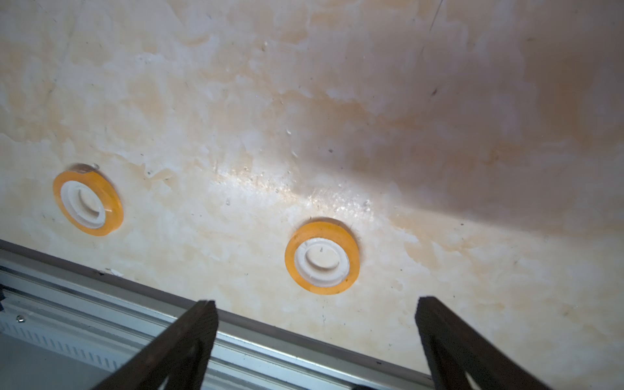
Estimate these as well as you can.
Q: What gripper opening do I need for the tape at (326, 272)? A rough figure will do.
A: Roughly 54 millimeters
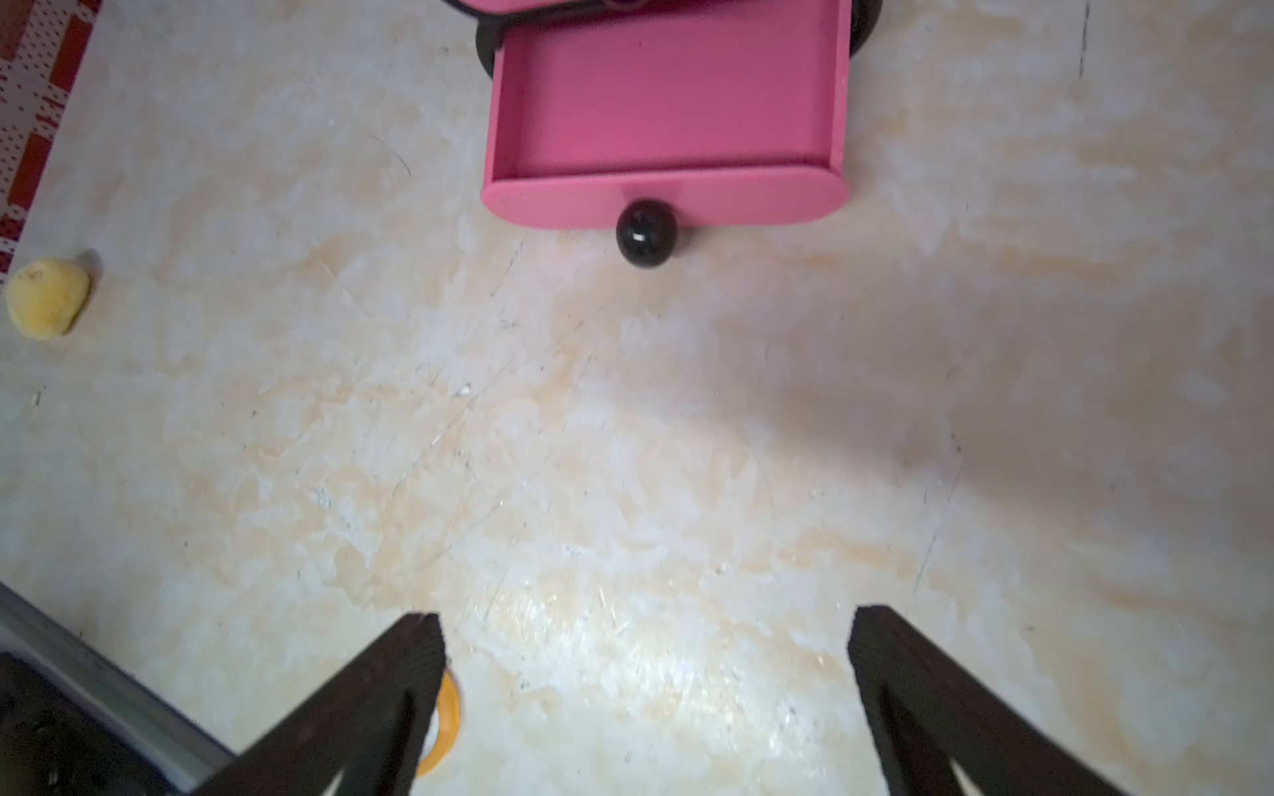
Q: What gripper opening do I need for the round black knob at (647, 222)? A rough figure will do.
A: Roughly 30 millimeters
